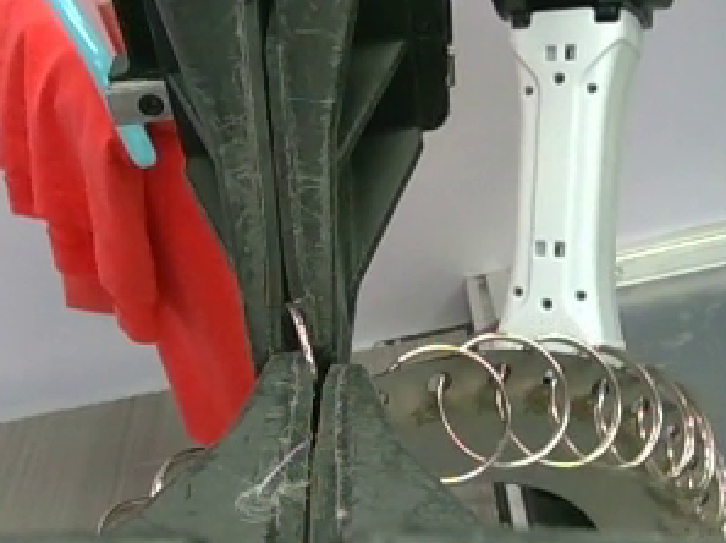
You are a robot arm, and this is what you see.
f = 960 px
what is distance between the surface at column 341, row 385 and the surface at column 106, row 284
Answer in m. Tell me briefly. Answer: About 0.387 meters apart.
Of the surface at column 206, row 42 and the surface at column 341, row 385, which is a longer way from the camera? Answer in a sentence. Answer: The more distant is the surface at column 206, row 42.
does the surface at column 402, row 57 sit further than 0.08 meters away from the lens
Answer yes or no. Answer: yes
